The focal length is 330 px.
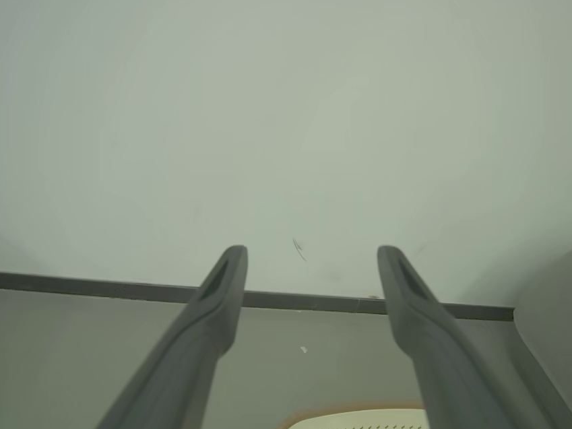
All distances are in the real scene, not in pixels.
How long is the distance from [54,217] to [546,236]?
972 millimetres

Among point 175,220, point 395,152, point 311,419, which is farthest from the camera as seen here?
point 175,220

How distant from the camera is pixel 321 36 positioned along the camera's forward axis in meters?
0.448

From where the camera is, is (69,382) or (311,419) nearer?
(311,419)

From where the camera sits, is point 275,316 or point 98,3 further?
point 275,316

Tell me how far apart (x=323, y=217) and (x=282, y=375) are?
293 millimetres

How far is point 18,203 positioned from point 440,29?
2.610 feet

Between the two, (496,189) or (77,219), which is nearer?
(496,189)

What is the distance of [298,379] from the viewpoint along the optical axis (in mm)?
586

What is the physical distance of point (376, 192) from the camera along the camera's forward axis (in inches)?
22.93

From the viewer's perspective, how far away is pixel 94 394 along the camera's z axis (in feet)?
1.784

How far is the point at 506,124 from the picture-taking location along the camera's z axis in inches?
19.19

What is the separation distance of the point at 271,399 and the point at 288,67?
529 millimetres

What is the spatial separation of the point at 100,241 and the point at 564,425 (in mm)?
924

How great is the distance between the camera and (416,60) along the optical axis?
1.480ft

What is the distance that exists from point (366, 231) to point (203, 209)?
313mm

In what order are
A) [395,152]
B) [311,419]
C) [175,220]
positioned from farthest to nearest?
[175,220] → [395,152] → [311,419]

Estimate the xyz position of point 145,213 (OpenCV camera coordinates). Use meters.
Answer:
(-0.262, -0.003, 0.650)

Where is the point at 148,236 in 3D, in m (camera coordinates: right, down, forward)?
(-0.269, 0.042, 0.683)

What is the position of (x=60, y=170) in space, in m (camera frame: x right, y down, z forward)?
(-0.396, -0.078, 0.612)

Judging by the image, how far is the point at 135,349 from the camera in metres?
0.617

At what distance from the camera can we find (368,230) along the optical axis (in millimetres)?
630

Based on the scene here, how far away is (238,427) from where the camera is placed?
516mm
